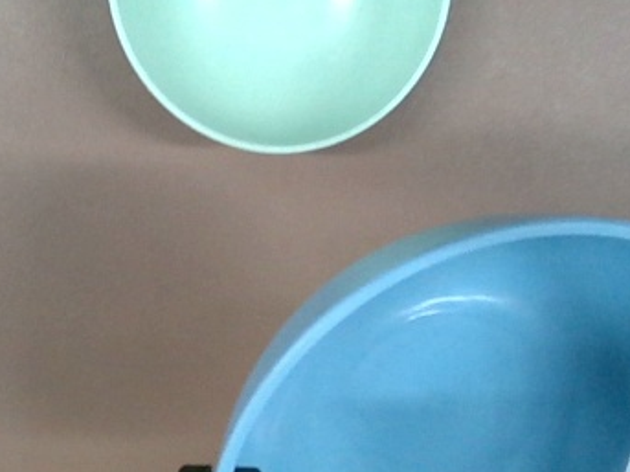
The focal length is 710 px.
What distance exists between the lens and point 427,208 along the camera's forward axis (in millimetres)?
368

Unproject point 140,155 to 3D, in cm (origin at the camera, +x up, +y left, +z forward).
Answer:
(3.9, 8.5, 34.2)

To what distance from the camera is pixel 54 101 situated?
33.1cm

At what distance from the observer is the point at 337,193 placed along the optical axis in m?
0.359

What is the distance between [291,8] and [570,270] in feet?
0.676

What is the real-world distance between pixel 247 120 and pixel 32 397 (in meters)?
0.185

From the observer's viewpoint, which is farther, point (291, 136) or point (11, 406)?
point (11, 406)

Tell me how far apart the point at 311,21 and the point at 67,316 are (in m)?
0.188

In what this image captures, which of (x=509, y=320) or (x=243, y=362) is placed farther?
(x=243, y=362)

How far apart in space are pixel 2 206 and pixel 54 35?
0.085 metres

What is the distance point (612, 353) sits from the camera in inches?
7.15

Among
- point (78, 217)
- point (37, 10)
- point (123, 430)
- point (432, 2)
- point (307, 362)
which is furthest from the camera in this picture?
point (123, 430)

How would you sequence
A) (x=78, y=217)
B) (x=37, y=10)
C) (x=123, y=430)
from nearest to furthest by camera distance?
(x=37, y=10)
(x=78, y=217)
(x=123, y=430)

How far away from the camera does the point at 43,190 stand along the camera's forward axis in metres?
0.339

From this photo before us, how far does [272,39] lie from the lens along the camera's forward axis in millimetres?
329

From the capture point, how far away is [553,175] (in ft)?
1.222

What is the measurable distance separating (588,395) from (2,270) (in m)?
0.275

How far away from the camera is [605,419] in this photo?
19.0 centimetres

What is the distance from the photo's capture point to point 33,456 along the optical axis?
365 mm

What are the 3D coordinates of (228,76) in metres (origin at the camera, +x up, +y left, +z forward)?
(0.071, 0.039, 0.321)

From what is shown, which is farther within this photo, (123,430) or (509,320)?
(123,430)

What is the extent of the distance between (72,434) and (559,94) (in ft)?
0.999

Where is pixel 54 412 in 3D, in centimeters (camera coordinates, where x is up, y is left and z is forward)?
(-9.3, 13.7, 36.2)
